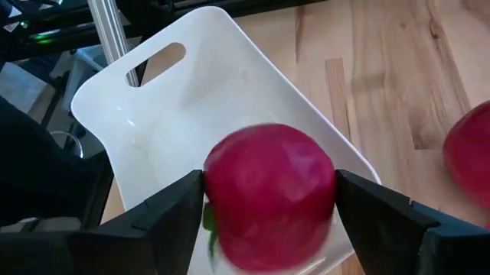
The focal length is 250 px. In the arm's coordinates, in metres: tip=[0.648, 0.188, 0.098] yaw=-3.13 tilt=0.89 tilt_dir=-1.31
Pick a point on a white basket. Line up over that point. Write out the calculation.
White basket: pixel (191, 99)
Where the gripper would land: (273, 179)
Gap right in the picture ≈ -0.091 m
Gap up in the picture ≈ 0.111 m
Picture right, in the arm's axes = (cos(yaw), sin(yaw)) = (cos(-3.13), sin(-3.13)) = (-1.000, -0.012)
Picture up, in the arm's axes = (-sin(yaw), cos(yaw)) = (0.012, -1.000)
Move = gap right * picture right + gap up * picture up = -0.091 * (-1.000, -0.012) + 0.111 * (0.012, -1.000) = (0.092, -0.110) m
New position = tip + move = (0.648, 0.188) + (0.092, -0.110) = (0.740, 0.078) m
Distance to move = sqrt(0.092^2 + (-0.110)^2) = 0.143 m
Lined up already (within 0.02 m)? 0.143 >= 0.02, so no
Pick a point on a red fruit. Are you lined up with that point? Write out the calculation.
Red fruit: pixel (267, 195)
Where the gripper would land: (273, 179)
Gap right in the picture ≈ 0.001 m
Gap up in the picture ≈ -0.012 m
Picture right, in the arm's axes = (cos(yaw), sin(yaw)) = (cos(-3.13), sin(-3.13)) = (-1.000, -0.012)
Picture up, in the arm's axes = (-sin(yaw), cos(yaw)) = (0.012, -1.000)
Move = gap right * picture right + gap up * picture up = 0.001 * (-1.000, -0.012) + (-0.012) * (0.012, -1.000) = (-0.001, 0.012) m
New position = tip + move = (0.648, 0.188) + (-0.001, 0.012) = (0.647, 0.200) m
Distance to move = sqrt((-0.001)^2 + 0.012^2) = 0.012 m
Lined up (within 0.02 m)? 0.012 < 0.02, so yes
